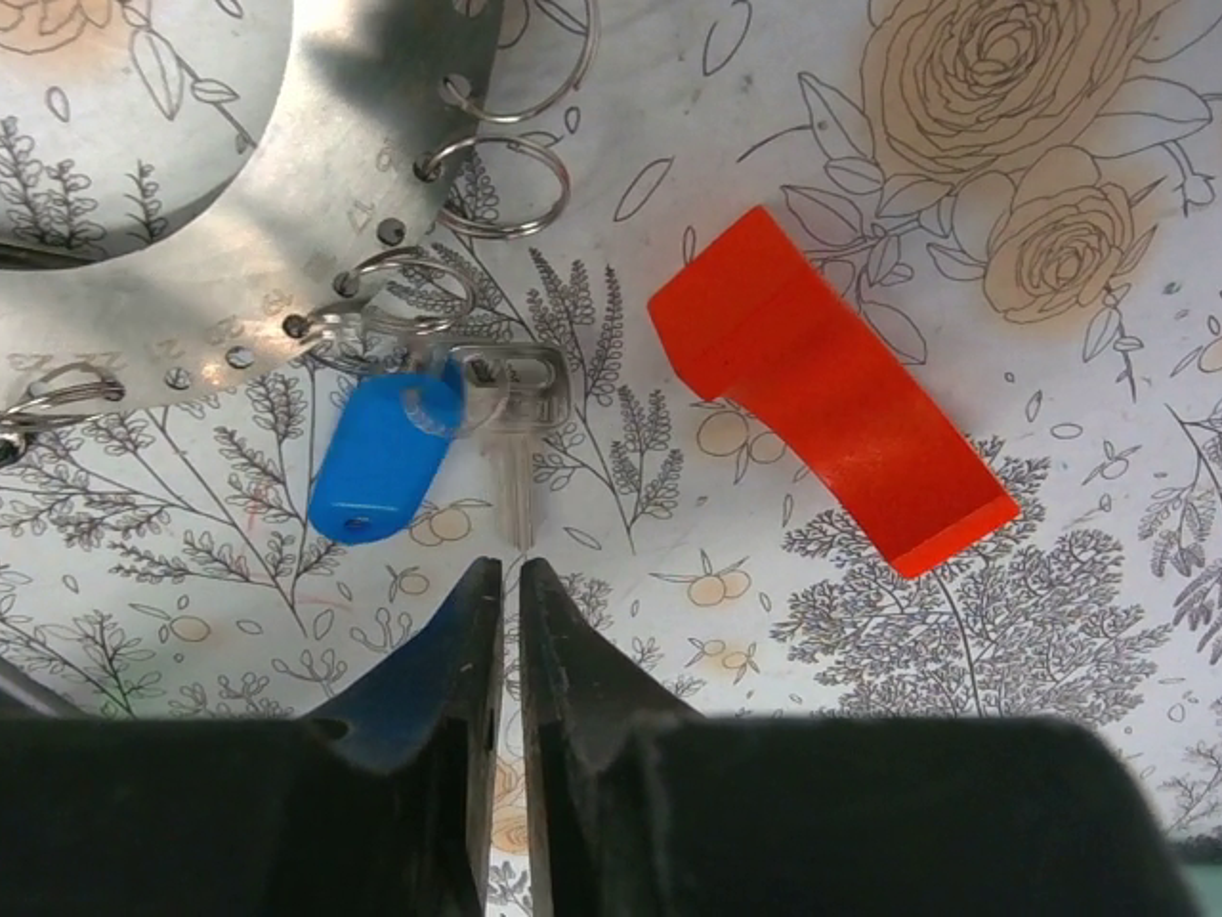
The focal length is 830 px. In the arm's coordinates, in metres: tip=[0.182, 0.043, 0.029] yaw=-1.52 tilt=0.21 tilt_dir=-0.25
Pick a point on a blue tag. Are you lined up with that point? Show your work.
Blue tag: at (384, 453)
Spot straight below the gripper: (502, 478)
Offset right in the image ≈ -0.022 m
Offset up in the image ≈ 0.013 m
Image right, in the arm's axes = (cos(yaw), sin(yaw)) = (cos(-1.52), sin(-1.52)) = (0.051, -0.999)
Image up, in the arm's axes = (-sin(yaw), cos(yaw)) = (0.999, 0.051)
Move = offset right × image right + offset up × image up = -0.022 × (0.051, -0.999) + 0.013 × (0.999, 0.051) = (0.012, 0.023) m
New position = tip + move = (0.182, 0.043) + (0.012, 0.023) = (0.194, 0.066) m
Distance to move = √(0.012² + 0.023²) = 0.026 m
Lined up (within 0.02 m)? 0.026 ≥ 0.02, so no
